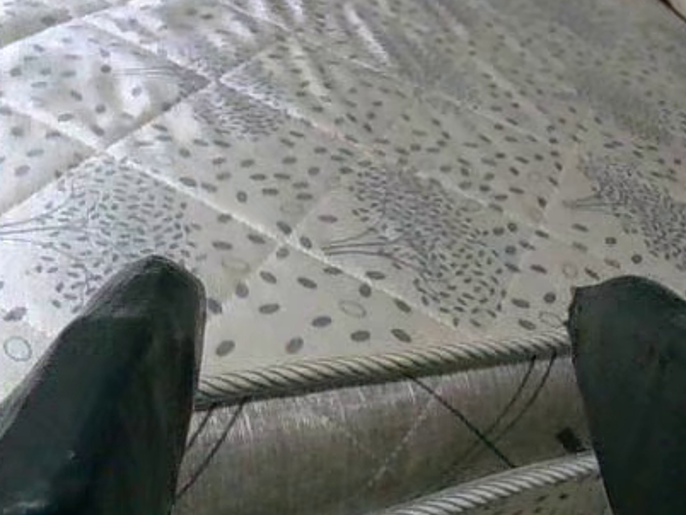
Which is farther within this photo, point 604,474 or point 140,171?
point 140,171

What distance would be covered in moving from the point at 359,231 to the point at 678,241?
0.661 ft

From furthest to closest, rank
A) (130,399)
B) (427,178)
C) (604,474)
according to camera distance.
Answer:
(427,178), (604,474), (130,399)

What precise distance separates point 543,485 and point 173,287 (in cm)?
29.9

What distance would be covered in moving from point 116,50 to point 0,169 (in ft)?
0.432

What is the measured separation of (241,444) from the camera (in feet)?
0.830

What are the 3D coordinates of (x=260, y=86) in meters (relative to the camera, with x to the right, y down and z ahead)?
(-0.050, -0.102, 0.419)

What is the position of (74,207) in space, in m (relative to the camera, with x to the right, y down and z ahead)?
(-0.118, -0.022, 0.305)

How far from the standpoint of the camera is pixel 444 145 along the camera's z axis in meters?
0.422

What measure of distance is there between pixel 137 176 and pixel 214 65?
0.408ft

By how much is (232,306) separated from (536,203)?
0.201 meters

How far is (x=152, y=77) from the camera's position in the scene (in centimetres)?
39.9

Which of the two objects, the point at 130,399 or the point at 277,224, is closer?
the point at 130,399

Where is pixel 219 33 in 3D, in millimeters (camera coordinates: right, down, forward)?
(-82, -147, 458)

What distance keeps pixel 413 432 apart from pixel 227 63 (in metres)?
0.260

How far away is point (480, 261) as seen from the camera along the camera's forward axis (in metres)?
0.348

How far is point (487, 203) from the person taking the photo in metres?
0.388

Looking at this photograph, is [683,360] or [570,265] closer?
[683,360]

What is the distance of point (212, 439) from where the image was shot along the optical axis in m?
0.248

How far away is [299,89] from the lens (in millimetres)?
428

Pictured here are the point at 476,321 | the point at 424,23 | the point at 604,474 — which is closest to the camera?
the point at 604,474

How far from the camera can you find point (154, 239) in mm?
302

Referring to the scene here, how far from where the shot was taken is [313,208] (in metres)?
0.344
